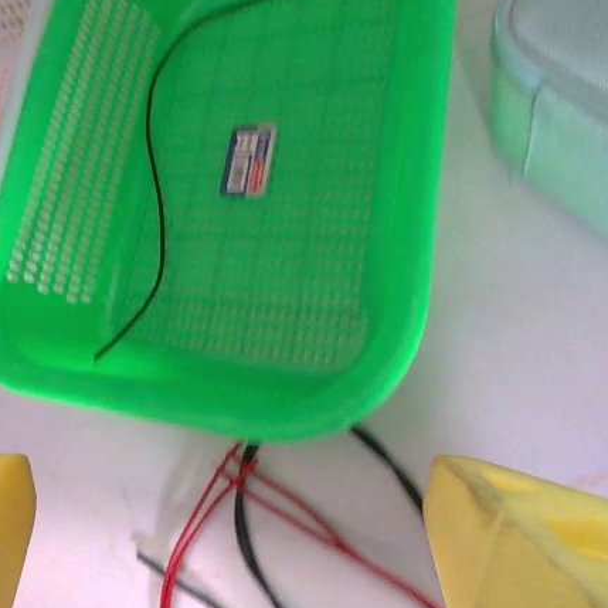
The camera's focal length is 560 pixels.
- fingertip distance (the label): 32 cm
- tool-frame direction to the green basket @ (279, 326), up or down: down
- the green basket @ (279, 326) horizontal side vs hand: right
